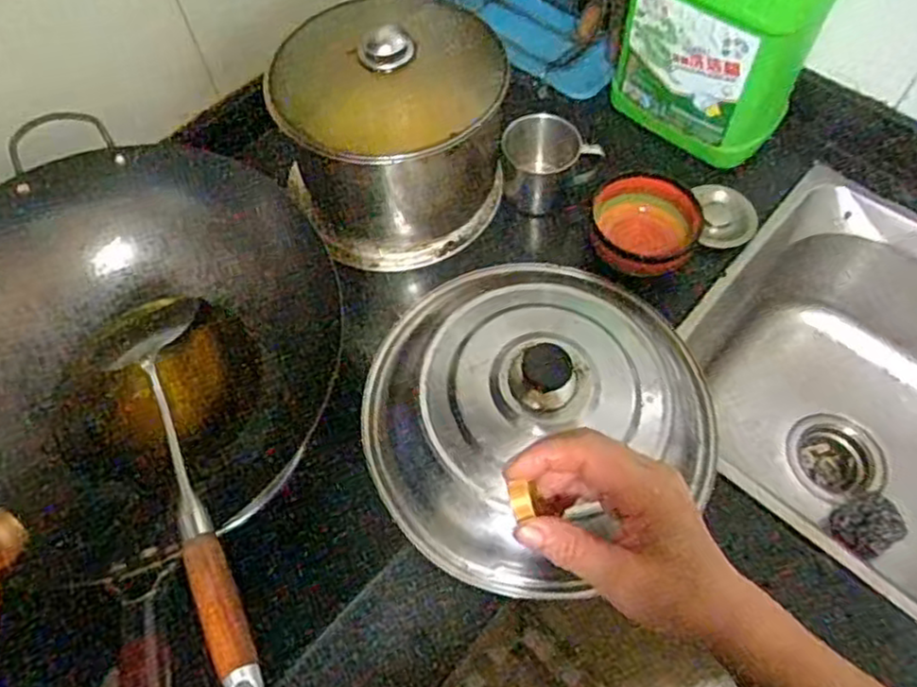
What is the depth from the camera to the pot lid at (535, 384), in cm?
63.2
